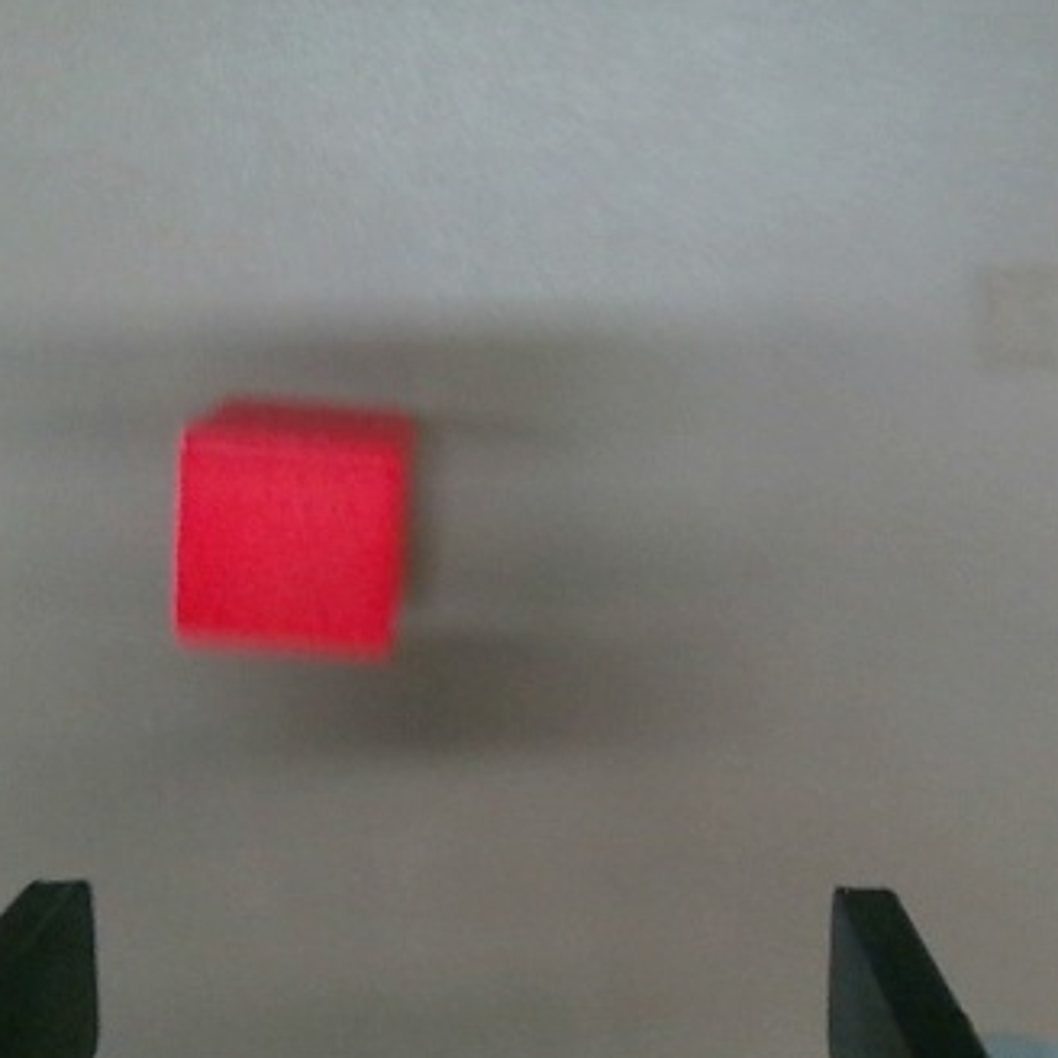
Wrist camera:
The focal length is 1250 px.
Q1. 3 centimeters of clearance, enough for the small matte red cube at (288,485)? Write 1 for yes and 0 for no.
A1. 0

